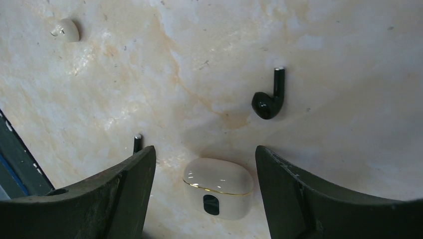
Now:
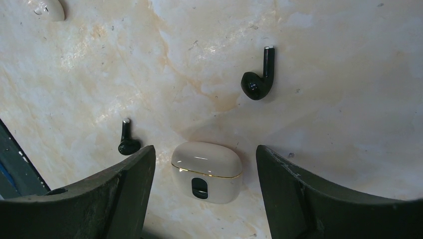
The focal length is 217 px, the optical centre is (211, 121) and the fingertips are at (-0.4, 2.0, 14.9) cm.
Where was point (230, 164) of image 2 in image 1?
[241, 181]
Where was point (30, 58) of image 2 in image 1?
[46, 76]
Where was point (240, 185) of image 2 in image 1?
[251, 202]
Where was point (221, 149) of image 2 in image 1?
[232, 165]
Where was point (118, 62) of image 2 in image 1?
[131, 81]
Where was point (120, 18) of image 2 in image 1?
[133, 39]
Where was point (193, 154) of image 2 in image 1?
[204, 170]
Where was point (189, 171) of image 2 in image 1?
[201, 187]
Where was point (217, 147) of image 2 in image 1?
[228, 164]
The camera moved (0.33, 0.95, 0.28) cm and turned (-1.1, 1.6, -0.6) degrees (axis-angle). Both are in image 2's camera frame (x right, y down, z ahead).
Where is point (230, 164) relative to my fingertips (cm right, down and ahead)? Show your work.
Same point in image 1: (241, 181)
Lens distortion: small
With the camera's turn undone = (241, 181) rotated by (1.1, -1.6, 0.6) degrees = (234, 177)
Disparity in y = 177 - 164 = 13 px
Pixels from centre = 177 - 121 = 56 px
Depth = (focal length * move down - pixels from centre * move ahead) / disparity = (217 * 0.95 - 56 * 0.28) / 13 = (206.15 - 15.68) / 13 = 190.47 / 13 = 14.7 cm
Right of the camera = (x - centre x) * depth / focal length = (230 - 211) * 14.7 / 217 = 1.3 cm
Down from the camera = (y - centre y) * depth / focal length = (164 - 121) * 14.7 / 217 = 2.9 cm
From the fingertips = (right, down, depth) - fingertips = (1.3, 2.9, 14.7) - (-0.4, 2.0, 14.9) = (1.7, 0.9, -0.2) cm
Is that point where the fingertips would close? yes
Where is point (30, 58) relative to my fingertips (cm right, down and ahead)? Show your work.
Same point in image 1: (46, 76)
Lens distortion: small
With the camera's turn undone = (46, 76) rotated by (1.1, -1.6, 0.6) degrees = (36, 69)
Disparity in y = 69 - 58 = 11 px
Pixels from centre = 69 - 121 = -52 px
Depth = (focal length * move down - pixels from centre * move ahead) / disparity = (217 * 0.95 - (-52) * 0.28) / 11 = (206.15 - (-14.56)) / 11 = 220.71 / 11 = 20.1 cm
Right of the camera ~ -17.1 cm
Down from the camera ~ -5.9 cm
From the fingertips = (right, down, depth) - fingertips = (-17.1, -5.9, 20.1) - (-0.4, 2.0, 14.9) = (-16.7, -7.9, 5.2) cm
Is that point where the fingertips would close? no
